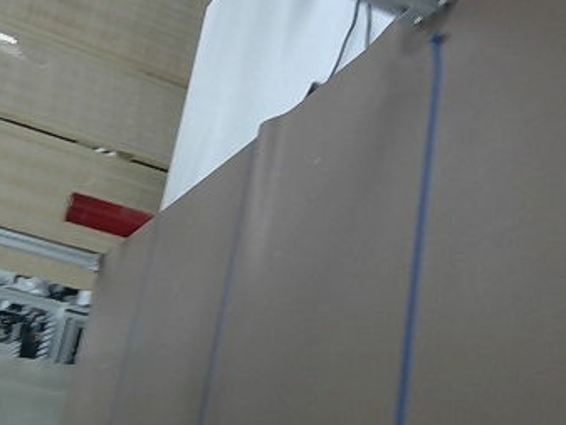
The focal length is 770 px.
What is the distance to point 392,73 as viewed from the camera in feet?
2.00

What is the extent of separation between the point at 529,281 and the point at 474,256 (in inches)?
1.63

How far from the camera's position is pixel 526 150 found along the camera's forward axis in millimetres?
470

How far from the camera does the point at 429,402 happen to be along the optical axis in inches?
17.29

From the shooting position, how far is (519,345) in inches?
16.39

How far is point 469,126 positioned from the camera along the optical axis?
1.686 feet

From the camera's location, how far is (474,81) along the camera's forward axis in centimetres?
53.1

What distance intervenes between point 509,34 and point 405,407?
0.26m

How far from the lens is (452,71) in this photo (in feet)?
1.82

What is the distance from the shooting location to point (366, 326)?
1.641 feet

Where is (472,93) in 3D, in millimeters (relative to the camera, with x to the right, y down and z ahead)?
(128, -80, 527)

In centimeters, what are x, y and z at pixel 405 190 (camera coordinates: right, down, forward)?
(8.3, -1.5, 53.0)

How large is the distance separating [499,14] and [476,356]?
249 mm

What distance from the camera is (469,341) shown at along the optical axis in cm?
43.9

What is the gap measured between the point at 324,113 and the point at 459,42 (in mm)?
139

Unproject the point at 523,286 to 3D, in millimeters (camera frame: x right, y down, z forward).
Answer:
(132, 41, 430)
